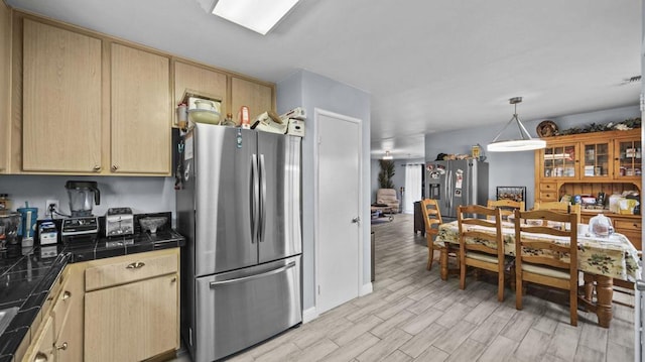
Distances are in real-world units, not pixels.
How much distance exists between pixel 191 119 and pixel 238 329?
1.65 meters

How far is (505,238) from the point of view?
9.10 feet

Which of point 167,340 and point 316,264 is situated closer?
point 167,340

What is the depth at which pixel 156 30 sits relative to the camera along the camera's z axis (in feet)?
6.04

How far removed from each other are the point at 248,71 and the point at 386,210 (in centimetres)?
749

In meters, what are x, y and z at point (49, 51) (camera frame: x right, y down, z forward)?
(-1.80, -0.85, 1.72)

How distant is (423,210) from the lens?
3934mm

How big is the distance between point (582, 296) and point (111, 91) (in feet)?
15.0

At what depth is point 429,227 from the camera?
388cm

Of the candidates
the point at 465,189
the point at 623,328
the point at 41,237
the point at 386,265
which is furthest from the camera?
the point at 465,189

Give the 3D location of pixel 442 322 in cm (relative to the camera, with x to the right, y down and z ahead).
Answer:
(112, 132, 244)

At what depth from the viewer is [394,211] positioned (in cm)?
1006

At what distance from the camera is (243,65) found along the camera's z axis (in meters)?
2.37

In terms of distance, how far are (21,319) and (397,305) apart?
2.75m

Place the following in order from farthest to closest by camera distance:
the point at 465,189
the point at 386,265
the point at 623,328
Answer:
the point at 465,189 > the point at 386,265 > the point at 623,328

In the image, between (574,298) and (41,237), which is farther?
(574,298)

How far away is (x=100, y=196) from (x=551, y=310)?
14.1 feet

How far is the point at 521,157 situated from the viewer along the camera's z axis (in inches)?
191

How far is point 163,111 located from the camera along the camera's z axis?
2.13 meters

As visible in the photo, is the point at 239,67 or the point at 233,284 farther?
the point at 239,67

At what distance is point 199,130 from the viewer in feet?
6.06

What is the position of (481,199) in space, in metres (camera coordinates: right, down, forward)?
(3.17, 0.36, 5.22)

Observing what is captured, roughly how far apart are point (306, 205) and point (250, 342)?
3.94 ft
